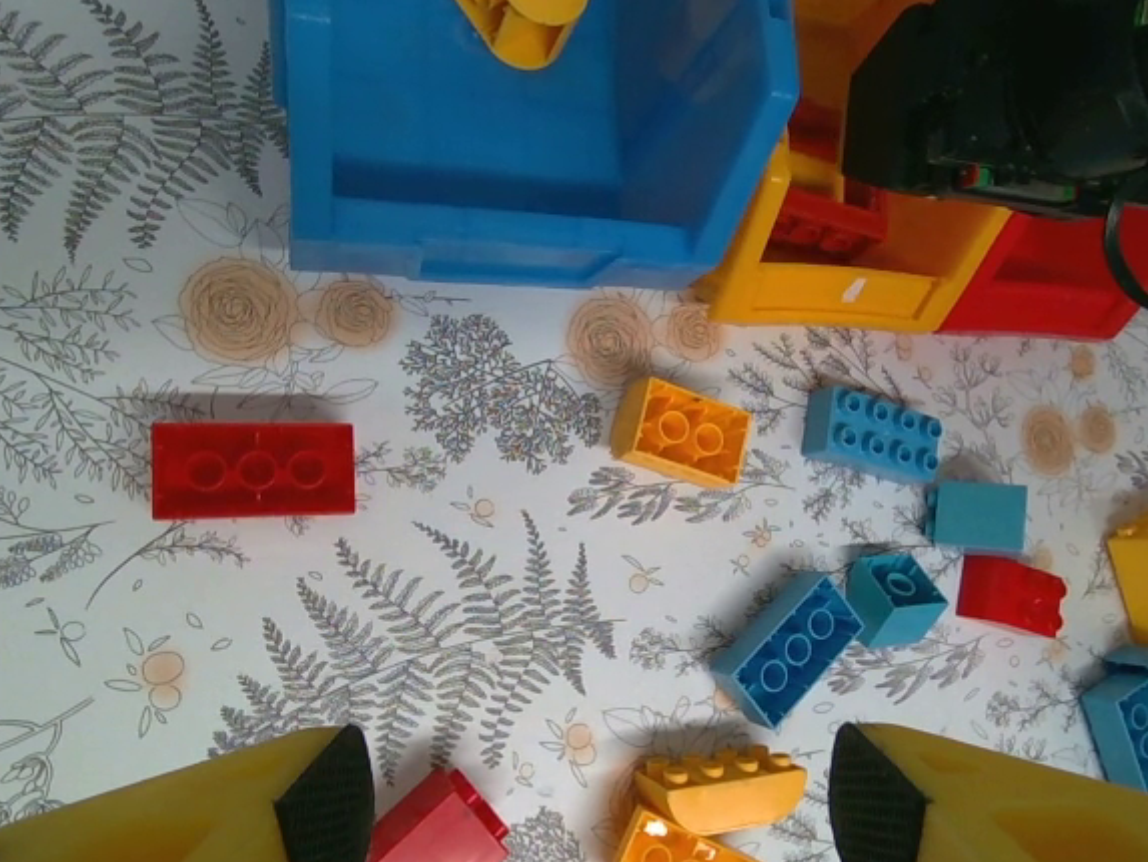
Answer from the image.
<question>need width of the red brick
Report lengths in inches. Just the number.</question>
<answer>1.3</answer>
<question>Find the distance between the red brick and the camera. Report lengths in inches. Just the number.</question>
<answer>10.4</answer>
